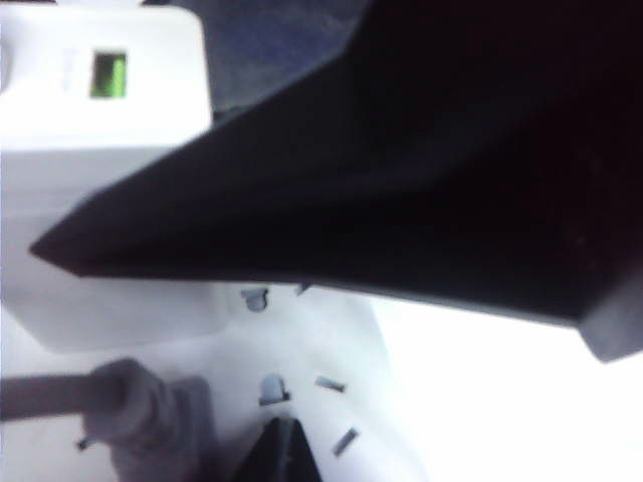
### camera to the charger at (100, 121) distance pls
Give it in cm. Roughly is fine. Tell me briefly.
5 cm or so.

### Give me the depth of the spot at (293, 374). Give it in cm. Roughly is fine. Tell me briefly.
Maybe 11 cm.

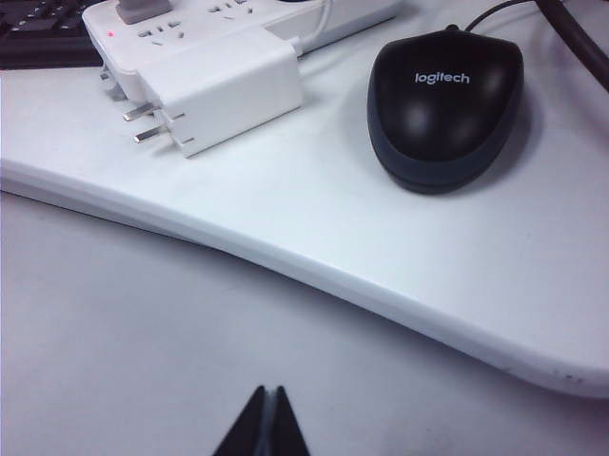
### camera to the socket at (166, 29) distance pls
Give it in cm. Roughly is fine. Tell me briefly.
24 cm or so.

### Give me the depth of the spot at (272, 143). Give it in cm. Roughly is fine. Tell me briefly.
Maybe 21 cm.

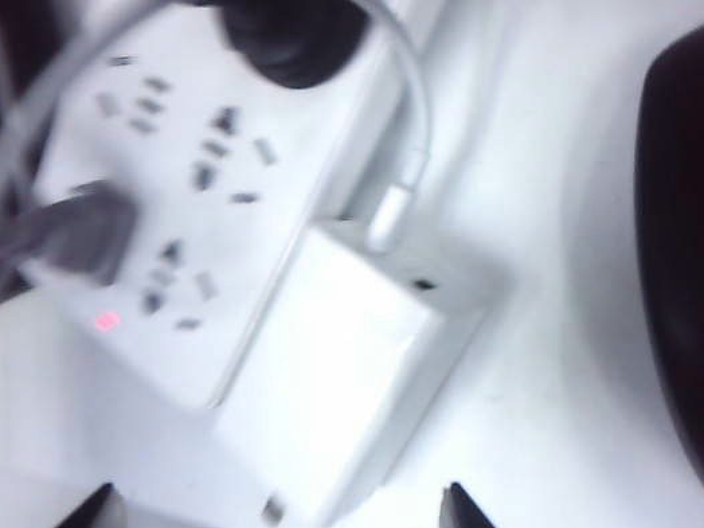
### camera to the socket at (191, 204) distance pls
Give it in cm. Roughly is fine. Tell me briefly.
17 cm or so.

### Give me the depth of the spot at (566, 492). Give it in cm. Roughly is fine. Tell me briefly.
Maybe 16 cm.

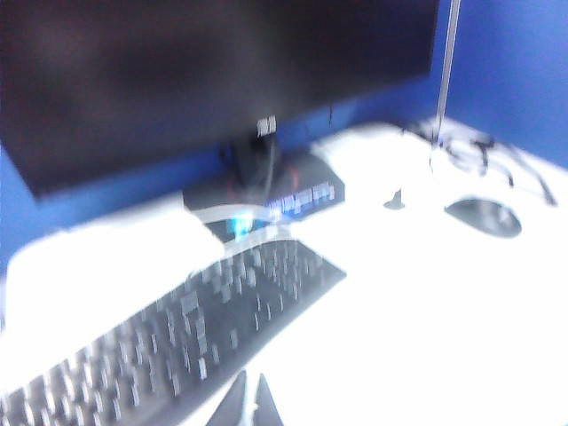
### camera to the keyboard at (178, 337) distance pls
Give it in cm. Roughly is fine. Tell me briefly.
44 cm or so.

### Give me the depth of the spot at (95, 168). Give it in cm. Roughly is fine. Tell me briefly.
Maybe 50 cm.

